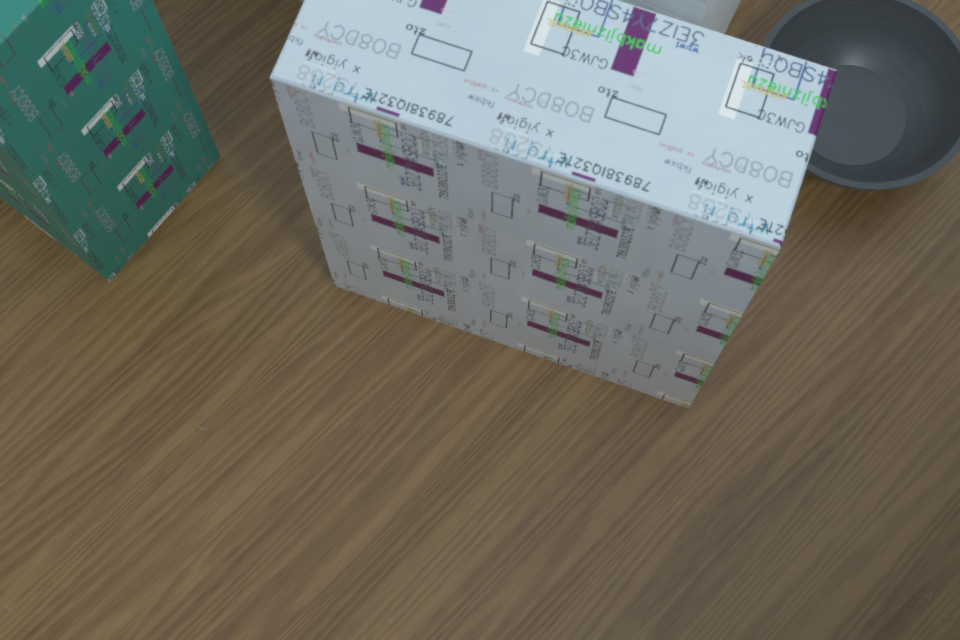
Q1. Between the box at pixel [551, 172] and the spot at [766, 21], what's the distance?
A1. ~27.5 cm

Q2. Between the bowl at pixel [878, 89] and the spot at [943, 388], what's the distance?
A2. ~13.9 cm

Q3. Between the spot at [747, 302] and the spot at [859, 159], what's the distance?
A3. ~19.7 cm

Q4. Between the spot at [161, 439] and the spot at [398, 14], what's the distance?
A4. ~24.2 cm

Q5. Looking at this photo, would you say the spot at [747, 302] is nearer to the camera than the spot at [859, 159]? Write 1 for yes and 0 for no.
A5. 1

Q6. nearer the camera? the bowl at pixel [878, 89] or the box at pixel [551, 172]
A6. The closer one is the box.

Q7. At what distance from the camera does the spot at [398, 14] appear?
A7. The depth is 43.5 cm.

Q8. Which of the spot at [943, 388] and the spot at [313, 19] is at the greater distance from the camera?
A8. The spot at [943, 388] is more distant.

